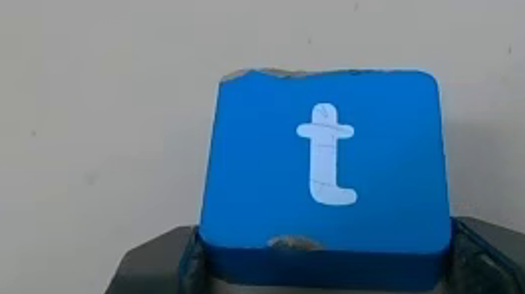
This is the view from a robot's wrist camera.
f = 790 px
Would you mind estimating how wide the block is? I need it in centimetres. Roughly is fine. Answer in JSON. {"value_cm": 3}
